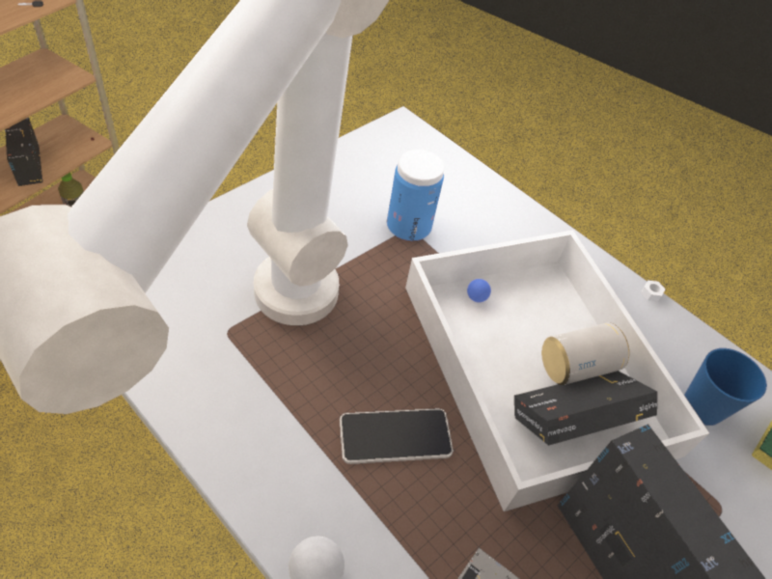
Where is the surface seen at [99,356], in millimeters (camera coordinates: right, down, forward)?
(-197, 46, 456)

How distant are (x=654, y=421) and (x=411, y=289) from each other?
0.428 metres

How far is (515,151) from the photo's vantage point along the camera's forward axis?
291.6cm

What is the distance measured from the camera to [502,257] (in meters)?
1.131

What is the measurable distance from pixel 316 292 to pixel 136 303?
1.983 ft

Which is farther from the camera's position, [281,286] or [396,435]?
[281,286]

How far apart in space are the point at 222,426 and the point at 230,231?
1.237 feet

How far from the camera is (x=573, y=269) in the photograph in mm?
1156

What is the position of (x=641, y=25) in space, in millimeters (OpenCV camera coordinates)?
(1251, -1294, 3248)

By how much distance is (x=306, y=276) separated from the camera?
96.7 cm

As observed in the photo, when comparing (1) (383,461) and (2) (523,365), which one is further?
(2) (523,365)

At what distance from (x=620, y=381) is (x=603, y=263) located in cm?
30.0

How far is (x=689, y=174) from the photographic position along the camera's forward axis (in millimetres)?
2956

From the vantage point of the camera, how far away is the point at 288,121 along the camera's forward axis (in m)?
0.798

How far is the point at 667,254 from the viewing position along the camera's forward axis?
261.2 centimetres

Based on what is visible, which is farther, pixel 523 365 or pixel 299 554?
pixel 523 365

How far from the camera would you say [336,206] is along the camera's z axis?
1.230 metres
